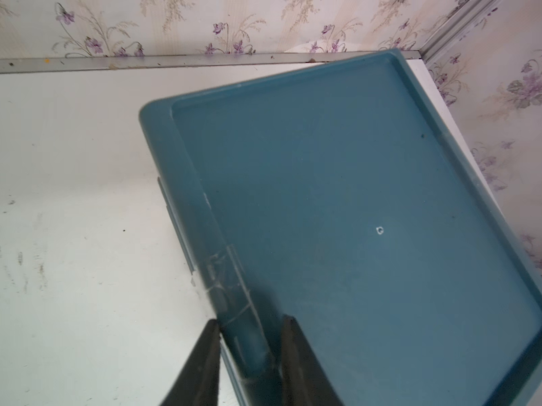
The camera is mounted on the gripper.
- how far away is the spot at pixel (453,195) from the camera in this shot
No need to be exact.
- approx. 0.16m
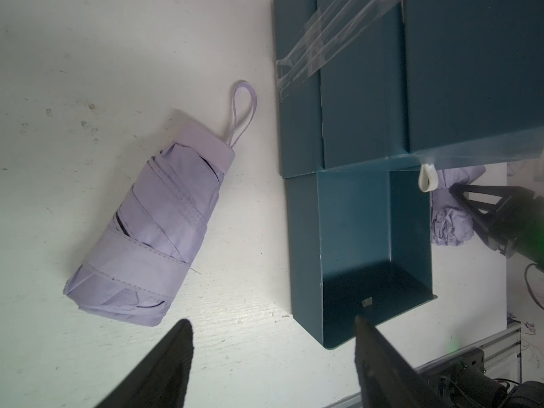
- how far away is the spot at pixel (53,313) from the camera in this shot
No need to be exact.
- approx. 0.18m
